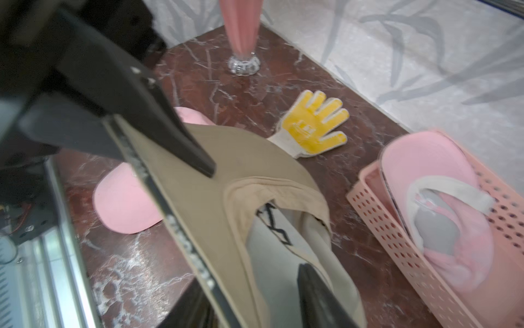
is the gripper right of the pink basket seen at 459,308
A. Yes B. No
B. No
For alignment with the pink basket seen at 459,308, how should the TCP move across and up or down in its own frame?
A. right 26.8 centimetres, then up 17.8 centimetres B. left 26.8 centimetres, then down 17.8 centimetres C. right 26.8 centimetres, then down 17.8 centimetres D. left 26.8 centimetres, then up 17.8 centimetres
C. right 26.8 centimetres, then down 17.8 centimetres
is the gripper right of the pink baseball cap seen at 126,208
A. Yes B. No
A. Yes
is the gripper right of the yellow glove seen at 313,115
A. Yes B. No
B. No
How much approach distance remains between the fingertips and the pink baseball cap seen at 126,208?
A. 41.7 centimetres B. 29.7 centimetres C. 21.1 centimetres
C. 21.1 centimetres
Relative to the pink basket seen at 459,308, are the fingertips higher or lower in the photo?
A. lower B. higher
B. higher
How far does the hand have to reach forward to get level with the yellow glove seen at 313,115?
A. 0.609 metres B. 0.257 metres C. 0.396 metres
C. 0.396 metres
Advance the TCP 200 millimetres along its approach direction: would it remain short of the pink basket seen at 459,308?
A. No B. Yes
A. No
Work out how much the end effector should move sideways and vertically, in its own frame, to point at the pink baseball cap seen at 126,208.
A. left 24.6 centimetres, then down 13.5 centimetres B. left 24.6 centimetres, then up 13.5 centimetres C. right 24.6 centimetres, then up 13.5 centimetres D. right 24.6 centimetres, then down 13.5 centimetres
A. left 24.6 centimetres, then down 13.5 centimetres
